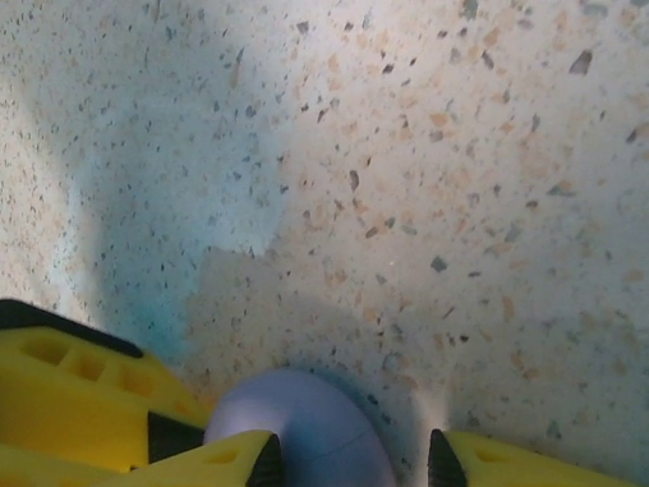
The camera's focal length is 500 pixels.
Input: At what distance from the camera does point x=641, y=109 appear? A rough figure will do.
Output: ~7 centimeters.
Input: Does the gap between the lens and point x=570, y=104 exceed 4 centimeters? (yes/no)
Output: Yes.
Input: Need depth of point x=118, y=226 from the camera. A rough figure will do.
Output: ~17 centimeters.
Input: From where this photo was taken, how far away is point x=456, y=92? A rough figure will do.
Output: ~9 centimeters.
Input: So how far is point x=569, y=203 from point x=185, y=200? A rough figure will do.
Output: ~10 centimeters.
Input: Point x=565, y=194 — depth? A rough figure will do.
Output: ~8 centimeters.
